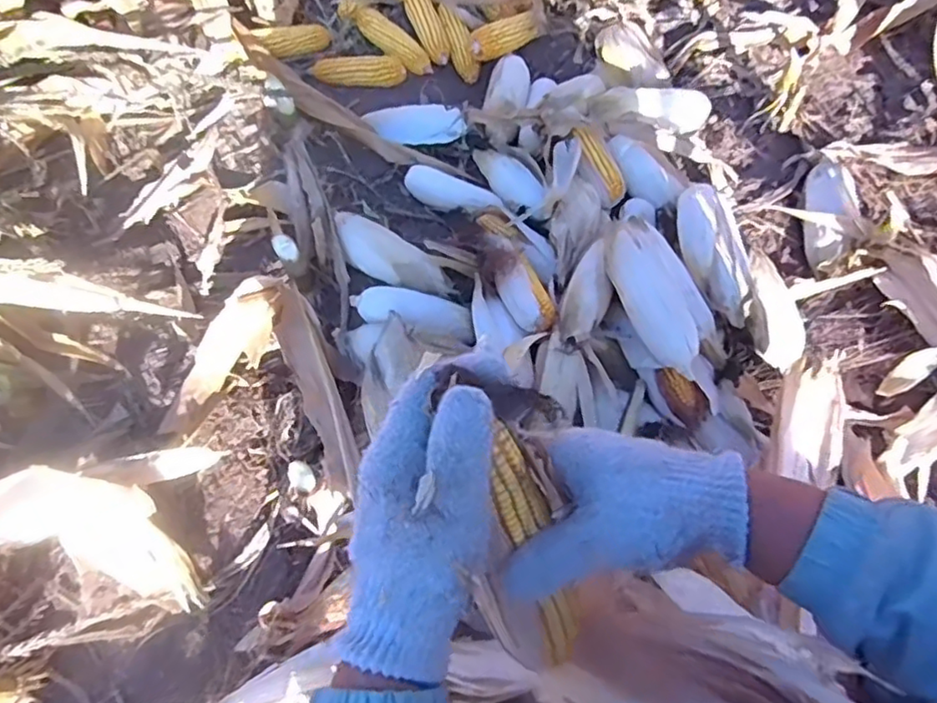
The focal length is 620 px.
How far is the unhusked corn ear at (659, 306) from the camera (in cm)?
81.3
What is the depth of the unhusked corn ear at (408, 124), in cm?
108.7
